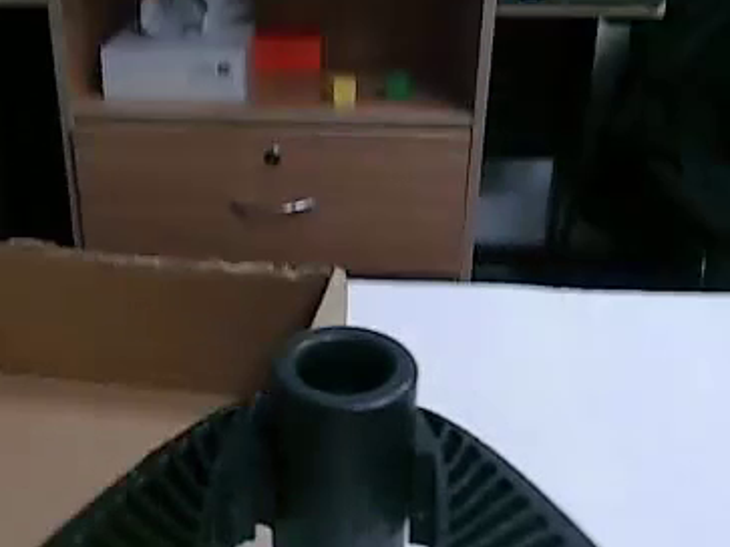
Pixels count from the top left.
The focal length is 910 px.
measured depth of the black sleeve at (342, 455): 11.5 cm
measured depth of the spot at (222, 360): 29.2 cm
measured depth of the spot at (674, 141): 132.2 cm
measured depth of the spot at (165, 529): 9.6 cm
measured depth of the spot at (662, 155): 130.8 cm
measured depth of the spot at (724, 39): 132.5 cm
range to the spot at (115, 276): 28.6 cm
